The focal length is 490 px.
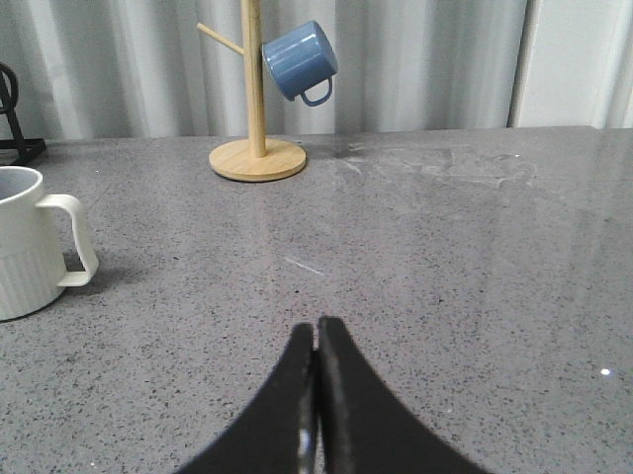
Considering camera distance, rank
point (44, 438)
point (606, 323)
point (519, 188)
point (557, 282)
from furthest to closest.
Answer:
1. point (519, 188)
2. point (557, 282)
3. point (606, 323)
4. point (44, 438)

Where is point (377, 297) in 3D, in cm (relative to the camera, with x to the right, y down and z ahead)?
(5.1, 5.7, 38.7)

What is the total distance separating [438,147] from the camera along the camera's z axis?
0.695 meters

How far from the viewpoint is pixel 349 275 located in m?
0.415

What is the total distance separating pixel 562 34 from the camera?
0.695 m

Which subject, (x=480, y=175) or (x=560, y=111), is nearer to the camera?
(x=480, y=175)

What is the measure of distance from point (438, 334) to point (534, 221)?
21.4cm

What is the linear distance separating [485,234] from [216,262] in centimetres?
25.7

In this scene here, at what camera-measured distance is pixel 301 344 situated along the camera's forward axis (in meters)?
0.099

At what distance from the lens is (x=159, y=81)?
722 millimetres

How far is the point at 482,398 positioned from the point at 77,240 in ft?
1.005

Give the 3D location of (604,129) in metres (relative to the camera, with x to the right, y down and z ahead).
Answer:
(0.442, -0.146, 0.745)

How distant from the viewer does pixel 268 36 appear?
0.711 metres

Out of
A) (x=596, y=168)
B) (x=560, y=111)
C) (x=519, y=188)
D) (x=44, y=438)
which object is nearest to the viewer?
(x=44, y=438)

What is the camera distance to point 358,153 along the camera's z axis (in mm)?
681

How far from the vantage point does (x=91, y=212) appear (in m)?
0.530

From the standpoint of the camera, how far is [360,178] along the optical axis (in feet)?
1.978

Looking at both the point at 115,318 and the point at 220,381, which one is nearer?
the point at 220,381

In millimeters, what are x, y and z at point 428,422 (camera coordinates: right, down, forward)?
(67, 113, 283)

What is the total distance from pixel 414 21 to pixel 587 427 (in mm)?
591

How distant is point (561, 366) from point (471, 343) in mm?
56

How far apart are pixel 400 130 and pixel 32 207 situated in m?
0.570

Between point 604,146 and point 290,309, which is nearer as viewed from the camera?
point 290,309
